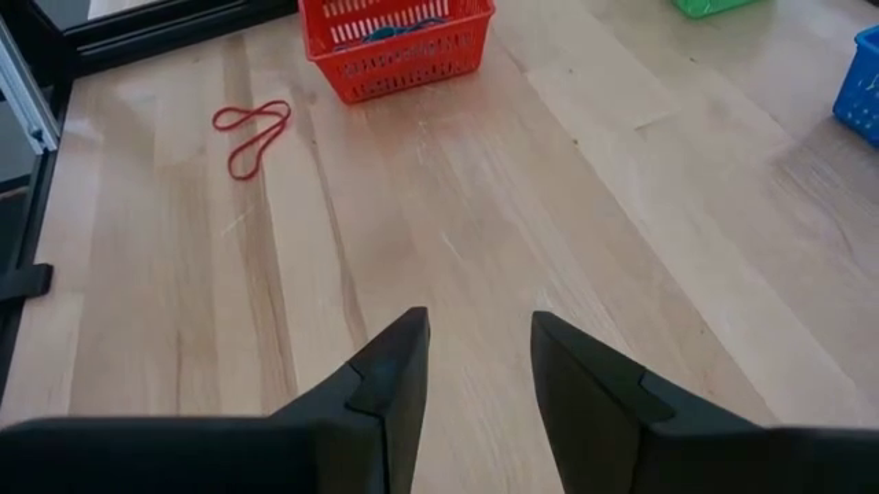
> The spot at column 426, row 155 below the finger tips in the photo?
no
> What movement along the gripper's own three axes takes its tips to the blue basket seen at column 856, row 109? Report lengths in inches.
10.6 inches right / 1.6 inches up / 8.6 inches forward
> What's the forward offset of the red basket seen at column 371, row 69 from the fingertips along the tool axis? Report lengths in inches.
approx. 11.5 inches
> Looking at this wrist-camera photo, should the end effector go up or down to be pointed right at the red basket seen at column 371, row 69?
up
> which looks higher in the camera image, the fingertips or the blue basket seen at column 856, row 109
the blue basket seen at column 856, row 109
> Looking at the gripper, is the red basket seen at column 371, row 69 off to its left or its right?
left
